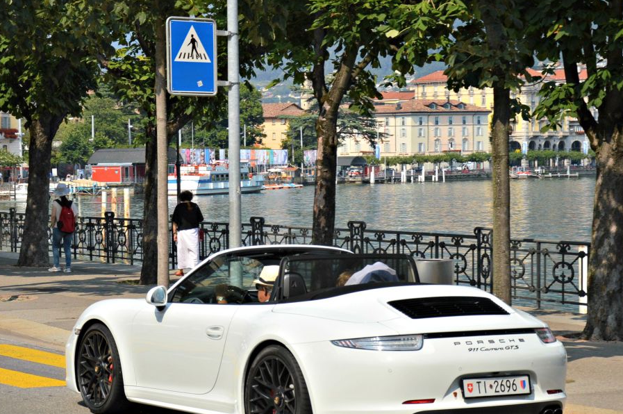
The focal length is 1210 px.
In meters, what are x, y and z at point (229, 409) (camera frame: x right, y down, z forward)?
(-0.58, 1.43, 8.55)

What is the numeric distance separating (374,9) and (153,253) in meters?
9.43

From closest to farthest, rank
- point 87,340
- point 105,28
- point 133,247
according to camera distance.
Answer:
point 87,340, point 105,28, point 133,247

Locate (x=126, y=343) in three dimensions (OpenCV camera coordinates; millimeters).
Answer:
(-1479, 1089, 9669)

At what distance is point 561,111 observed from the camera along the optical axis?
14594mm

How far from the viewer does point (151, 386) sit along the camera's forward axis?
9385 millimetres

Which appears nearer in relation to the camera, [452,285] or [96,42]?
[452,285]

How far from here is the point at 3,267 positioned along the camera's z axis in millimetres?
29486

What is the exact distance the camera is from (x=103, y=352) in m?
10.0

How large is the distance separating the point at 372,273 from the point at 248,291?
934mm

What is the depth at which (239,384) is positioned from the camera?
8.36 m

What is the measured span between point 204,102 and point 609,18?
10.6 meters

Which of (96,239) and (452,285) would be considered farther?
(96,239)

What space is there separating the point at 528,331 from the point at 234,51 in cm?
675

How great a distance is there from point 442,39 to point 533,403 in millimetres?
8908

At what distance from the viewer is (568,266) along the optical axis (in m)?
20.1

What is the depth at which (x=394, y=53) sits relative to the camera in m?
19.3

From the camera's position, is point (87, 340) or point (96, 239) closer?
point (87, 340)

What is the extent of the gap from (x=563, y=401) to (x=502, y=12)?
4.69 meters

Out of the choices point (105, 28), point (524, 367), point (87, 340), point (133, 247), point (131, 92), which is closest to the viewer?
point (524, 367)

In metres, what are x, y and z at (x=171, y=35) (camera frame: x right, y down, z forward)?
(-1.54, -1.89, 13.50)

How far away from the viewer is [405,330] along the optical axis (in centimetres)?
760

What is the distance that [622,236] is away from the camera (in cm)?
1515
